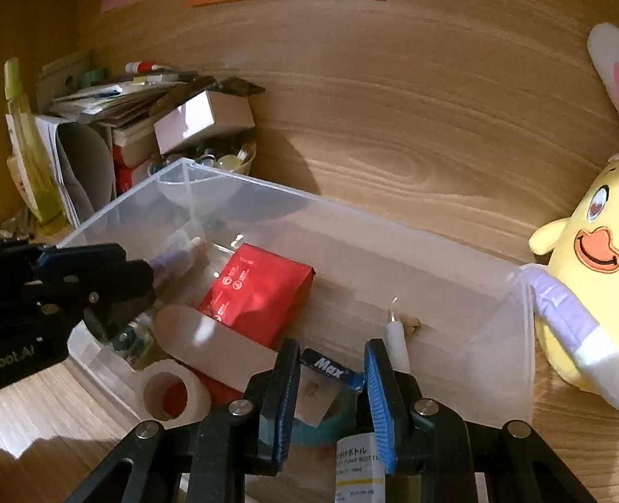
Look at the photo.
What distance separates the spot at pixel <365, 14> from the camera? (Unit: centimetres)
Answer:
I'd say 19.8 centimetres.
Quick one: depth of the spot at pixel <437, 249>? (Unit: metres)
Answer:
I'd estimate 0.165 metres.
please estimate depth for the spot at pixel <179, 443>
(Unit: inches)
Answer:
Looks like 2.5 inches.
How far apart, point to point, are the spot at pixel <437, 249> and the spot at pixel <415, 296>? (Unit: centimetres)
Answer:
Roughly 4.3 centimetres in a straight line.
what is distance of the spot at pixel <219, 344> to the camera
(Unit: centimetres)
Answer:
The spot at pixel <219, 344> sits about 16.2 centimetres away.
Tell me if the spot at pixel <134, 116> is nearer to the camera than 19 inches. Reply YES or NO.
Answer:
YES
